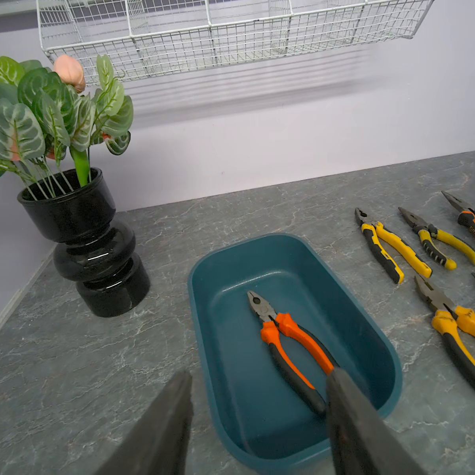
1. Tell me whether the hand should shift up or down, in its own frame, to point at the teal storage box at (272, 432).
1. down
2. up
1.
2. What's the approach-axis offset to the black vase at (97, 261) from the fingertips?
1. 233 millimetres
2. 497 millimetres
1.
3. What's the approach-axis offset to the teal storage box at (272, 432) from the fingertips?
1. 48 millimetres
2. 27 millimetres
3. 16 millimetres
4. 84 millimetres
4.
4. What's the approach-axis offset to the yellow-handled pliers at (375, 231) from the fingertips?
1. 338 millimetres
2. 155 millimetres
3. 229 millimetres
1.
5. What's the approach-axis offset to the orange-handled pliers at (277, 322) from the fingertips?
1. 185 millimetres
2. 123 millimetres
1.
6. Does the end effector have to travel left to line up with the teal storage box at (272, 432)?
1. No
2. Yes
1.
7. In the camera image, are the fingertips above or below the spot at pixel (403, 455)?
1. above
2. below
1.
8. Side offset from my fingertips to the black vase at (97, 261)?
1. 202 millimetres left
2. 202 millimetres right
1.
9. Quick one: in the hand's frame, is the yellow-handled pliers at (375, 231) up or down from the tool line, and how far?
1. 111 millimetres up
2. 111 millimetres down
2.
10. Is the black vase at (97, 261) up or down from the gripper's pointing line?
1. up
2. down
2.
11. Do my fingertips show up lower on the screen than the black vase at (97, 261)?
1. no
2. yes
2.
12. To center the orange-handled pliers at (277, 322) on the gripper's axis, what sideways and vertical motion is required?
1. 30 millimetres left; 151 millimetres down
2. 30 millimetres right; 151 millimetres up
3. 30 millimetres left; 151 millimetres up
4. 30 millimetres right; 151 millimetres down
4.
